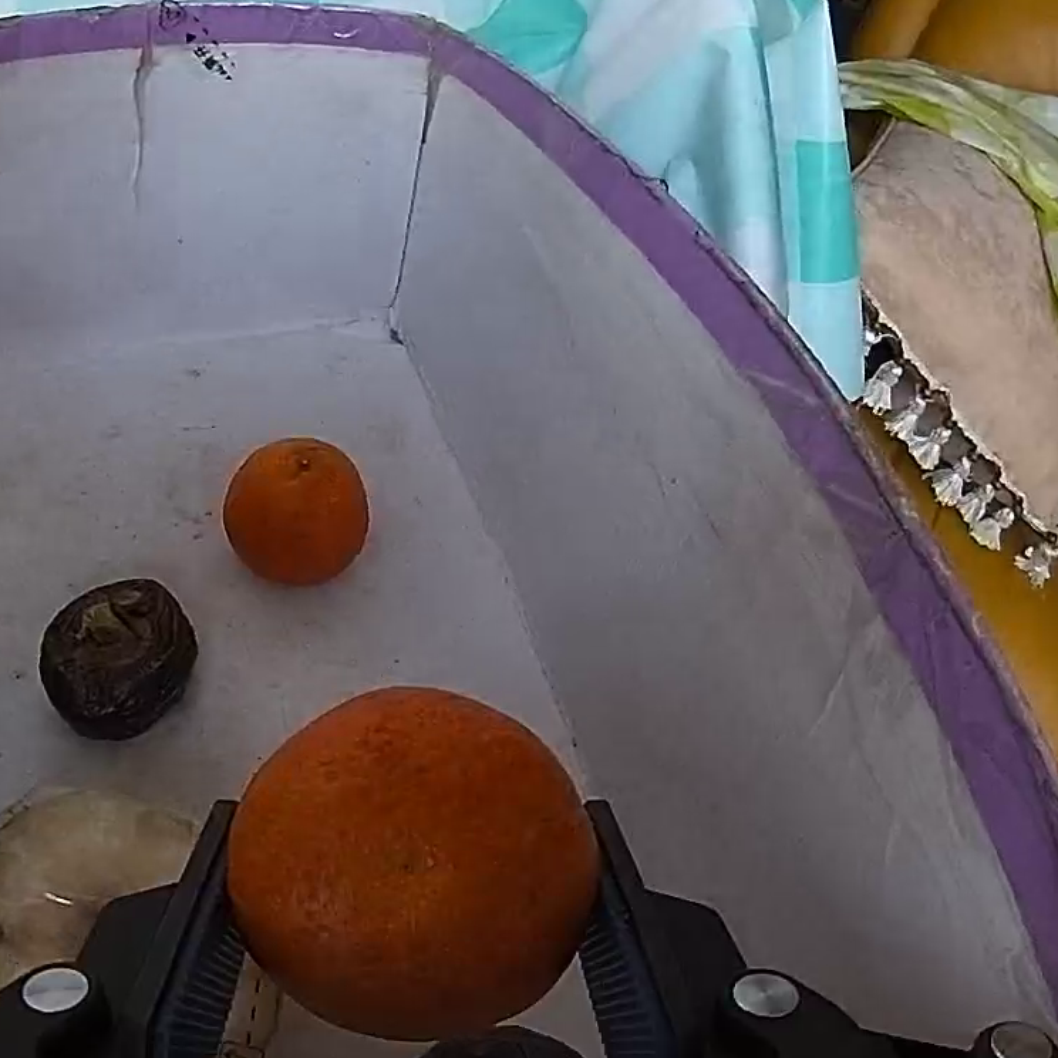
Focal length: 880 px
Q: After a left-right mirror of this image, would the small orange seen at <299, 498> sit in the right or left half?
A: right
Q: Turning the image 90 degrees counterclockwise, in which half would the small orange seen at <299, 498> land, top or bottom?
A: bottom
